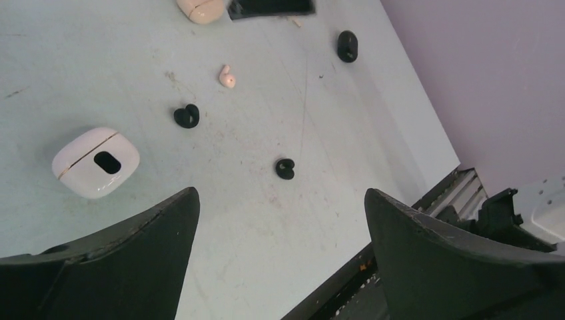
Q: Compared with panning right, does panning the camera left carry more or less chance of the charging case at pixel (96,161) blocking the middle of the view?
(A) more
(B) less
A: (A)
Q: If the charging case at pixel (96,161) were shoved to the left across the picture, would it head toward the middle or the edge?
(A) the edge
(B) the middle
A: (A)
